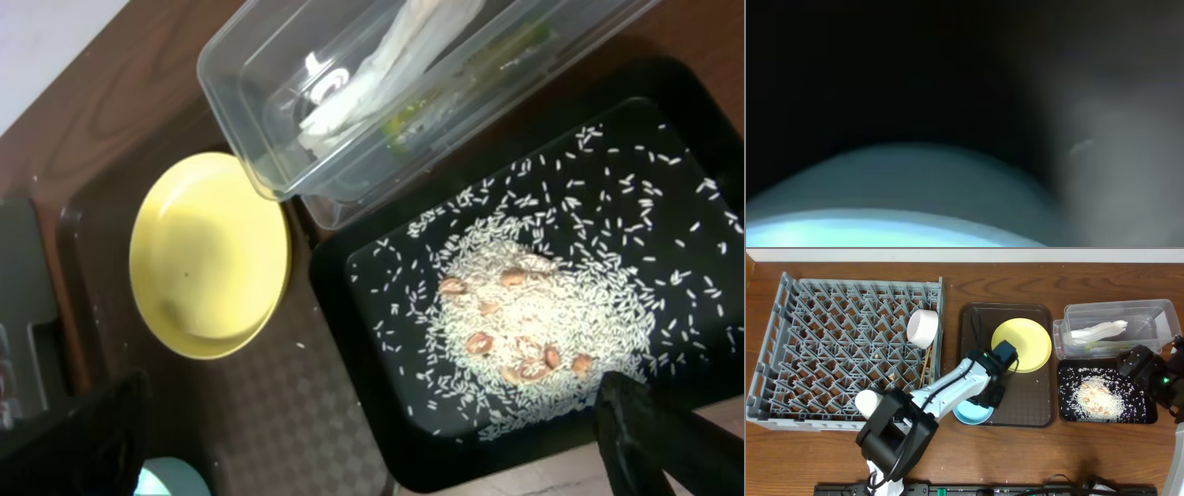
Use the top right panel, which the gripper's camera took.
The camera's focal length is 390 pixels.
viewer distance to the surface at (925, 157)	105 millimetres
viewer distance to the surface at (1034, 118)	102 millimetres
viewer distance to the surface at (1169, 50)	93 millimetres
viewer distance to the surface at (1124, 145)	103 millimetres
